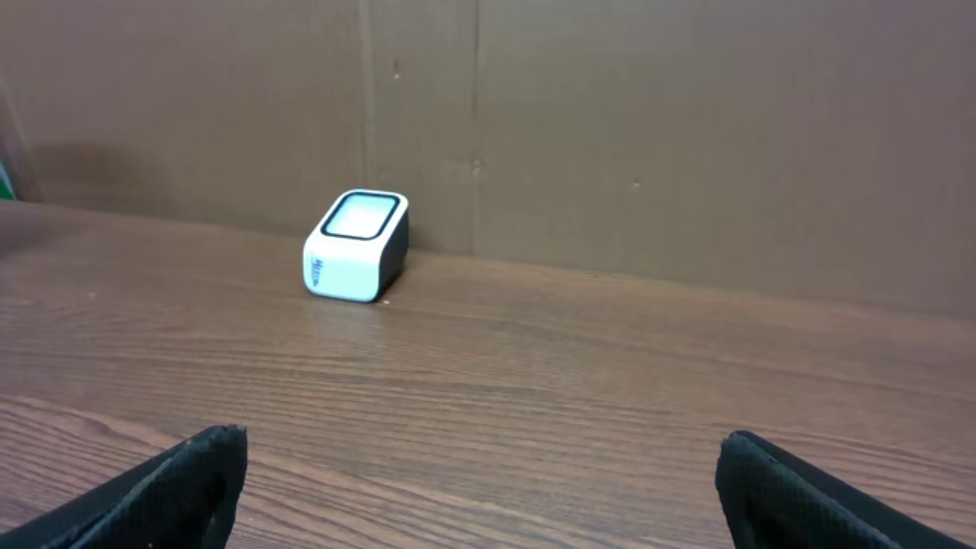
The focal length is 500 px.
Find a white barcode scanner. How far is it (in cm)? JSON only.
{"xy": [357, 243], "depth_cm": 52.2}
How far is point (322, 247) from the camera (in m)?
0.52
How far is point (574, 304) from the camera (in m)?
0.55
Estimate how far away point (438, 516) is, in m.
0.30
